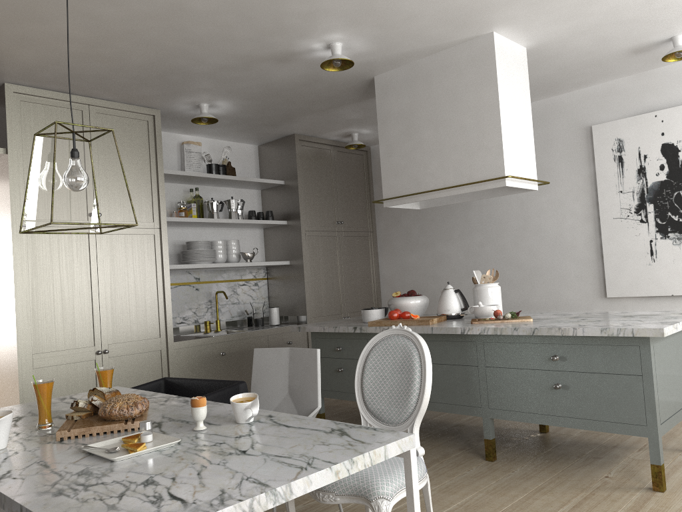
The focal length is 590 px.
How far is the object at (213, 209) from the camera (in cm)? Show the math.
Endpoints: (203, 207), (224, 207)
Actual size ~ 18.3 cm
Size in the image = 224 - 203 = 21 px
Distance = focal length * actual size / size in the image = 590 * 18.3 / 21 = 514.1 cm
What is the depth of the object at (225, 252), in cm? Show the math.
Endpoints: (211, 246), (239, 246)
Actual size ~ 24.8 cm
Size in the image = 239 - 211 = 28 px
Distance = focal length * actual size / size in the image = 590 * 24.8 / 28 = 522.6 cm
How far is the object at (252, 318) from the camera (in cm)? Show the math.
Endpoints: (246, 315), (279, 315)
Actual size ~ 30.0 cm
Size in the image = 279 - 246 = 33 px
Distance = focal length * actual size / size in the image = 590 * 30.0 / 33 = 536.4 cm
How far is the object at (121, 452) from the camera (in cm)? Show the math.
Endpoints: (81, 448), (180, 439)
Actual size ~ 28.1 cm
Size in the image = sqrt((180 - 81)**2 + (448 - 439)**2) = 99 px
Distance = focal length * actual size / size in the image = 590 * 28.1 / 99 = 167.5 cm
